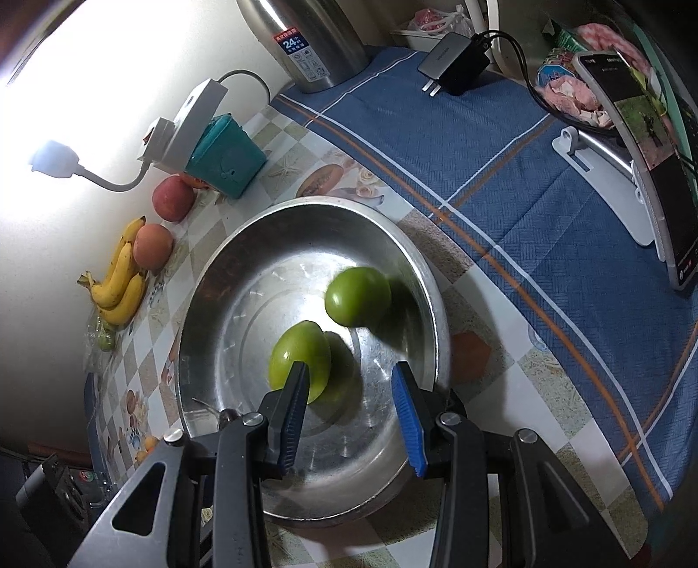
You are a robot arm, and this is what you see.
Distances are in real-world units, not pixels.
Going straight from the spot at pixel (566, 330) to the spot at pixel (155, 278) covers 50.6 centimeters.
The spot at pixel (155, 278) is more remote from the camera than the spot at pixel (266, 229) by 14.6 centimeters.
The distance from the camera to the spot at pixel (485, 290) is 14.6 centimeters.
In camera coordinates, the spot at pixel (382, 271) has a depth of 17.3 centimeters.
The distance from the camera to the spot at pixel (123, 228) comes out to 37.4 centimeters.
